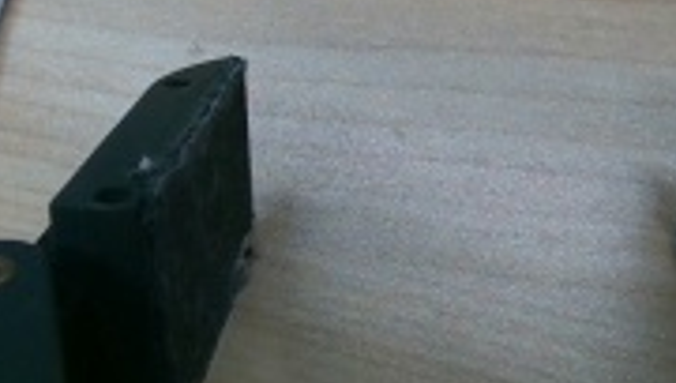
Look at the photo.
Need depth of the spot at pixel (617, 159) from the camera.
Its depth is about 4.2 inches.
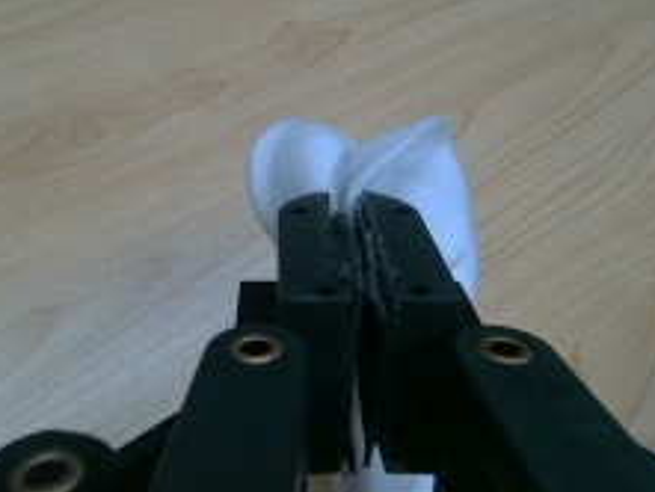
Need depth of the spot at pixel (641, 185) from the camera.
Its depth is about 10.8 inches.
